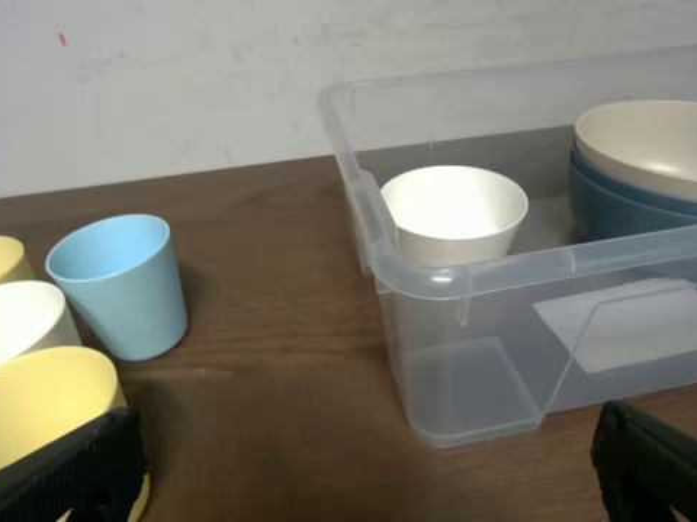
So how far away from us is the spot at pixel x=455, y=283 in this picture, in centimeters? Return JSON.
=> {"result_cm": 17.9}
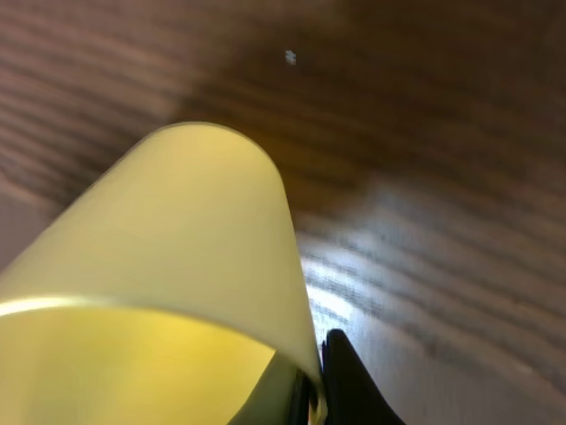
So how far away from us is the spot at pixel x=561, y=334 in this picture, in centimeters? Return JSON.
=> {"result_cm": 14.0}
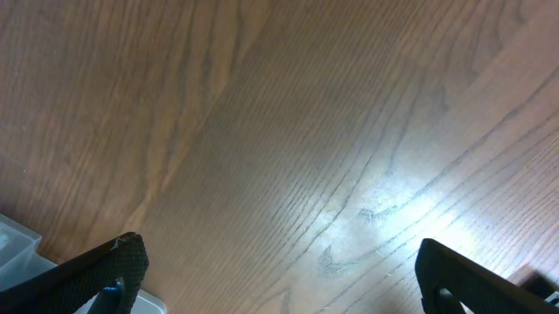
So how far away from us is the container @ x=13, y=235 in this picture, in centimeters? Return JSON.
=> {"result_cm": 31.4}
